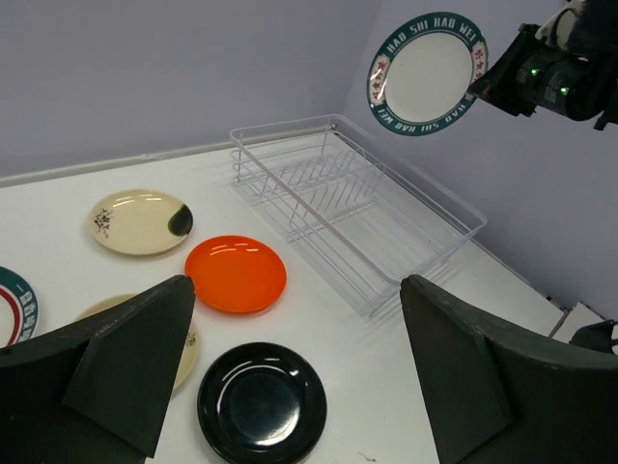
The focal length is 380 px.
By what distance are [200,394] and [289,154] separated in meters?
0.600

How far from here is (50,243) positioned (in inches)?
20.50

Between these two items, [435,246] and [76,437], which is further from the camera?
[435,246]

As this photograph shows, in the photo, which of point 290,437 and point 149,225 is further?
point 149,225

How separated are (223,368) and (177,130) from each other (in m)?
0.506

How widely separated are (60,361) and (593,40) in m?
0.498

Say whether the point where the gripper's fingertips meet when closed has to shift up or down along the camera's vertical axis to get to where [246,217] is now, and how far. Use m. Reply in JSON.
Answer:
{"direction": "up", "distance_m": 0.051}

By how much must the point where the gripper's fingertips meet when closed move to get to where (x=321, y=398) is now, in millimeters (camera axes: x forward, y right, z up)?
(301, 17, -176)

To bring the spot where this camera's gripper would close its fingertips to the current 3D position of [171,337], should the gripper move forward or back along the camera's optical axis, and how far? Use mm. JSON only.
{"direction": "back", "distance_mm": 23}

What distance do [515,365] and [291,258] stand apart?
57.0 centimetres

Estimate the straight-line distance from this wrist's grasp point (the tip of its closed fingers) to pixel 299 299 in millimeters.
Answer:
432

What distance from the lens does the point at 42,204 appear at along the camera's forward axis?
0.566 meters

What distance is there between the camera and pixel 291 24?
2.491 ft

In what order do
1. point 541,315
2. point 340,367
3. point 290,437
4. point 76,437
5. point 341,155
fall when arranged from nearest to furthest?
1. point 76,437
2. point 290,437
3. point 340,367
4. point 541,315
5. point 341,155

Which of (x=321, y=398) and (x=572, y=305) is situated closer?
(x=321, y=398)

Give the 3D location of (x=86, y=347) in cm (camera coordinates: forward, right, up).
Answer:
(8.0, -4.8, -2.4)

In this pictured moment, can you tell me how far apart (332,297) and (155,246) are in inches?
11.01

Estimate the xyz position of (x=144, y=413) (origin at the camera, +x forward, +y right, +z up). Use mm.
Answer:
(107, -48, -50)

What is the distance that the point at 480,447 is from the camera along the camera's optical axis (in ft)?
0.269

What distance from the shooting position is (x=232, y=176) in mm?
755

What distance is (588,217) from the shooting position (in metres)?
0.703

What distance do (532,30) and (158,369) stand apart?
543 mm

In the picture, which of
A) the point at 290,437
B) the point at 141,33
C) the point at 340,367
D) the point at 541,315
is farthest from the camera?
the point at 541,315

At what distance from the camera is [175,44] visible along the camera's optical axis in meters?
0.636

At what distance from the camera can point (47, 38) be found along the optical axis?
51.2cm

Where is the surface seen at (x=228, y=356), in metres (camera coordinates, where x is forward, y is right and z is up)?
(0.456, -0.101, -0.143)

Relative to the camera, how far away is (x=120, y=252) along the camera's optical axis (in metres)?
0.533
